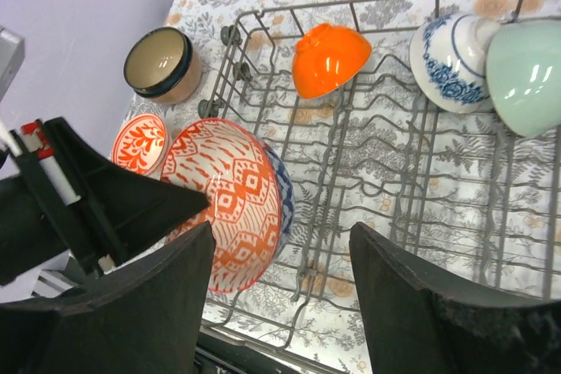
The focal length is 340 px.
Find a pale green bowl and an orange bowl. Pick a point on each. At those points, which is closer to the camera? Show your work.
Pale green bowl: at (536, 74), depth ~ 31.2 cm
Orange bowl: at (329, 58), depth ~ 42.7 cm
Comparison: 31.2 < 42.7
Closer: pale green bowl
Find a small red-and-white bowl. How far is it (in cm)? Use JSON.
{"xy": [140, 143], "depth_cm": 59.8}
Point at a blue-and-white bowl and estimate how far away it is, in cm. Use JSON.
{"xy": [450, 62], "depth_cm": 35.3}
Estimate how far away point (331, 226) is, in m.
0.448
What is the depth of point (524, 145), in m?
0.385
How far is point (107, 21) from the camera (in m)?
0.669
